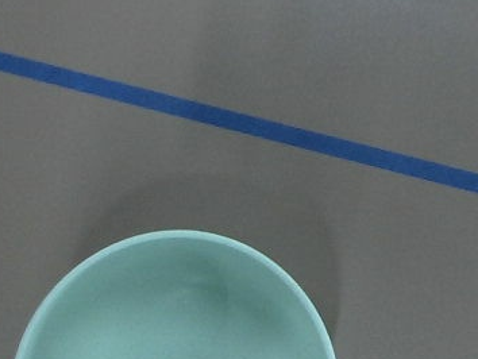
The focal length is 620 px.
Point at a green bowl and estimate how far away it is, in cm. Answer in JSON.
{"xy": [177, 324], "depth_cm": 31.0}
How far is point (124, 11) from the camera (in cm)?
33.4
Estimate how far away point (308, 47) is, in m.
0.33
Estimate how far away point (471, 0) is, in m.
0.34
